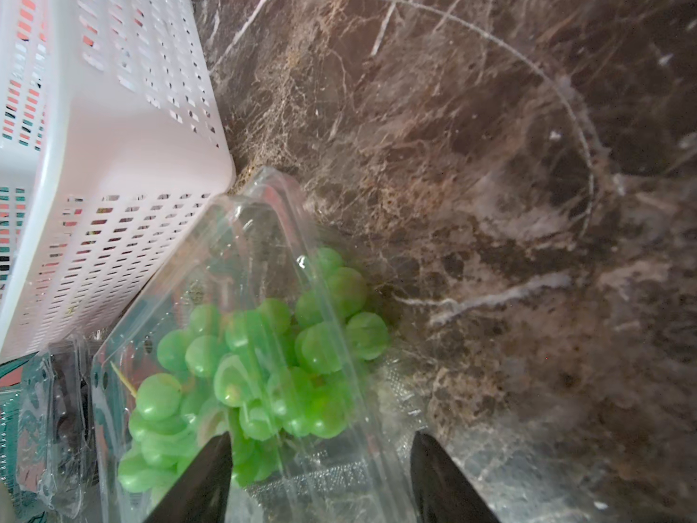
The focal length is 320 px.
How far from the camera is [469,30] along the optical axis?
0.13 meters

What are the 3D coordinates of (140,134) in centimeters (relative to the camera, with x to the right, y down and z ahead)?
(-9.6, -5.4, 13.8)

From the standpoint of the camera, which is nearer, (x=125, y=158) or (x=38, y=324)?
(x=125, y=158)

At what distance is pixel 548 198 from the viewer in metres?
0.11

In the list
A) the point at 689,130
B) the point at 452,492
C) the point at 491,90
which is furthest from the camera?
the point at 491,90

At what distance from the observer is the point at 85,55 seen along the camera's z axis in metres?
0.12

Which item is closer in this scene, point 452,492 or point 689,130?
point 452,492

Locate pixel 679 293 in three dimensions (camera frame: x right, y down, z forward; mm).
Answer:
(88, 8, 94)

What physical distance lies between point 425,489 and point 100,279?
0.773 feet

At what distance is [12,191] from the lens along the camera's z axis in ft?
1.09

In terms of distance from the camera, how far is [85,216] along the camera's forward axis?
14.3cm

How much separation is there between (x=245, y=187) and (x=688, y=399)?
0.21 m

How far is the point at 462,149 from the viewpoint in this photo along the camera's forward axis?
128mm

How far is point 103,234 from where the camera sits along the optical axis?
6.54 inches

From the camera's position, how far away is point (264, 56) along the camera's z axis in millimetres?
202

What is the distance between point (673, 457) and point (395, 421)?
3.24 inches

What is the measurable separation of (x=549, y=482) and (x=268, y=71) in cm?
23.1

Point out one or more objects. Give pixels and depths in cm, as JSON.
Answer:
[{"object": "white basket", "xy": [99, 125], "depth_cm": 11.8}]
